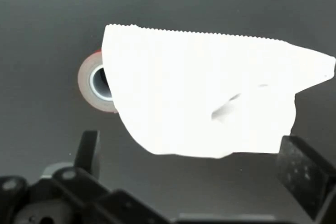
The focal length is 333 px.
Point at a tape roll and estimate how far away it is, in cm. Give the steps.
Position in the image: (86, 87)
Edge pixels: (87, 58), (101, 110)
Apparent size = √((101 - 87)² + (110 - 58)²) = 54 px
Real size ≈ 4.6 cm
Depth = focal length × real size / apparent size = 333 × 4.6 / 54 = 28.4 cm
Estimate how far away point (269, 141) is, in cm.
28.3
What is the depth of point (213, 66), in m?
0.268
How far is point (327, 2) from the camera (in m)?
0.237
